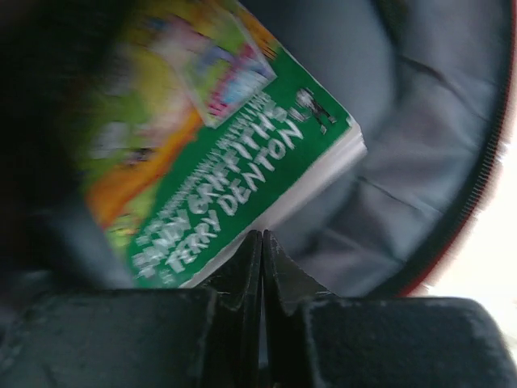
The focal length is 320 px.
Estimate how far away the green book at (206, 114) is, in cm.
15.7
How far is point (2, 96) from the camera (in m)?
0.171
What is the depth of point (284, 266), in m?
0.097
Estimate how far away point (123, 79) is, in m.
0.159
